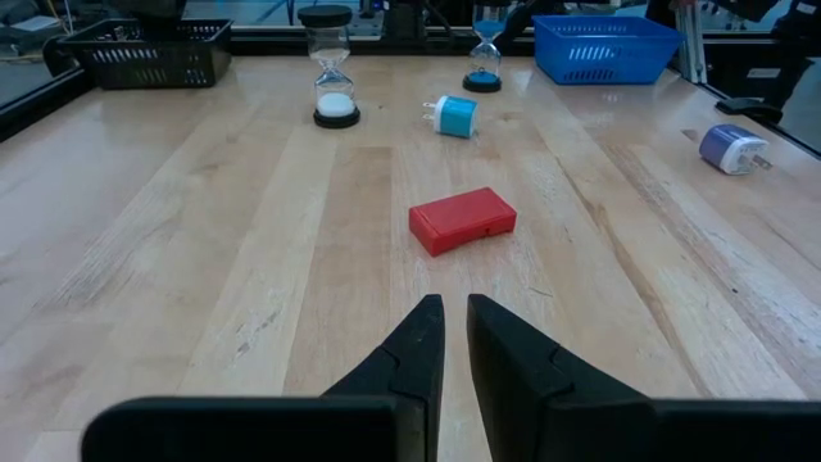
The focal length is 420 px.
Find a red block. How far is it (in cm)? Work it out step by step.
Position in the image: (471, 216)
Edges: (414, 234), (507, 204)
Apparent span = √((507 − 414)² + (234 − 204)²) = 98 px
Actual span ≈ 6.4 cm
Distance from the camera = focal length × actual span / apparent span = 420 × 6.4 / 98 = 27.4 cm
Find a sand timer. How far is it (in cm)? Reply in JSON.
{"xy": [338, 119], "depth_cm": 39.3}
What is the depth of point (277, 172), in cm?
33.2
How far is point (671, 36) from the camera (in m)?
0.47
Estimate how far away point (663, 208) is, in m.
0.30
